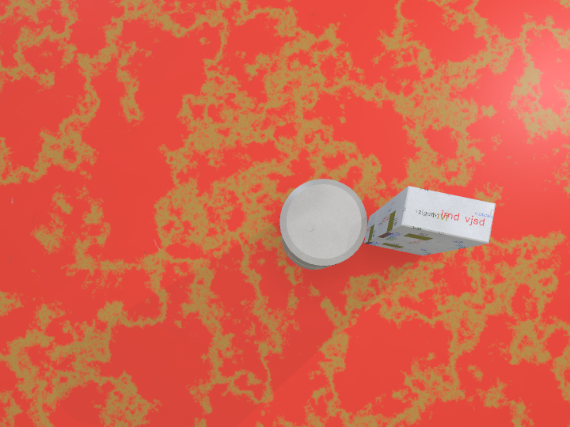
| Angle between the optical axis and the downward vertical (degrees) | 7 |
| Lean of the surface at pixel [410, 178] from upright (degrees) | 90 |
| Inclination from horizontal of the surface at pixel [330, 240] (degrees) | 0 |
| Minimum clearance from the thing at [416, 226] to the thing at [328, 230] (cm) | 1.5 |
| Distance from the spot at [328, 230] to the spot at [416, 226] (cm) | 5.3 |
